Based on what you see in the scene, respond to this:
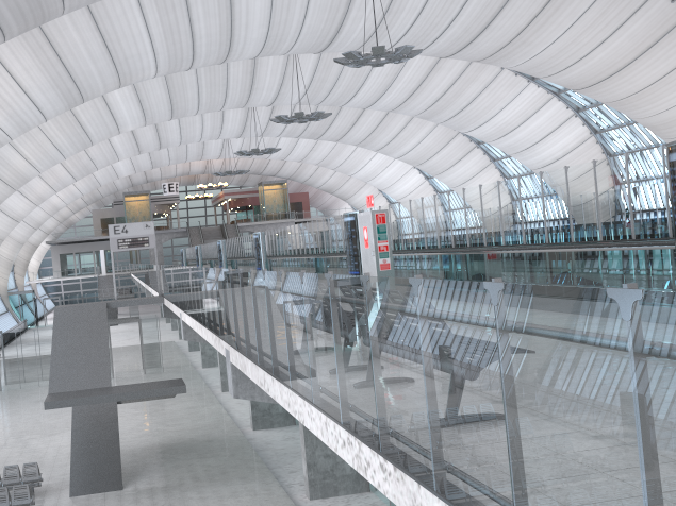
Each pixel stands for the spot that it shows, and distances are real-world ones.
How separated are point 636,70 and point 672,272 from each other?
4388 cm

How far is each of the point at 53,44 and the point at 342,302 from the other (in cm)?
3913

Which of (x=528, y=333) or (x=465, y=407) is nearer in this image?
(x=528, y=333)

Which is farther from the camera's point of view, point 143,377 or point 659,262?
point 143,377

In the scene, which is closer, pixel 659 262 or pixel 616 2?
pixel 659 262

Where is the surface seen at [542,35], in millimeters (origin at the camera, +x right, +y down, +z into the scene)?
(10770, -11492, 50082)

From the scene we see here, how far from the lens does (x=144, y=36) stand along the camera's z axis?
44099mm

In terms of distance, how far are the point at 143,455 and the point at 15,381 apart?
22603 mm

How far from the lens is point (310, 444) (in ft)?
77.5

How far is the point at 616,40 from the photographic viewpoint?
49.9 m

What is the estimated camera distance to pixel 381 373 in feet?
17.7

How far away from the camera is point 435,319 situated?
4384mm

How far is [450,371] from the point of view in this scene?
4.25 metres

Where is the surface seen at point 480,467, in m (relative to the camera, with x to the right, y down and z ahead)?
(0.60, 0.90, 4.01)

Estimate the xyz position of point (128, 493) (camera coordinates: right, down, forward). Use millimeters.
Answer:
(-5668, 6512, 25418)

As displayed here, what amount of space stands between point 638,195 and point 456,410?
10802mm

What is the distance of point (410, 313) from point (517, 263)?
34.2ft

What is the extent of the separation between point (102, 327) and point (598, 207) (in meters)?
18.1

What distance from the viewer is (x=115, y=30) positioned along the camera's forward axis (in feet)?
141

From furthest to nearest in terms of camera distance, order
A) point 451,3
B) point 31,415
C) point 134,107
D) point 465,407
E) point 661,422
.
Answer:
1. point 134,107
2. point 451,3
3. point 31,415
4. point 465,407
5. point 661,422

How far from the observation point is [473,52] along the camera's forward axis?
5280 centimetres

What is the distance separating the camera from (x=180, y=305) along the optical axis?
74.7 feet

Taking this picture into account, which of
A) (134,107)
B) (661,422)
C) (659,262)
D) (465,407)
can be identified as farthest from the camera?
(134,107)
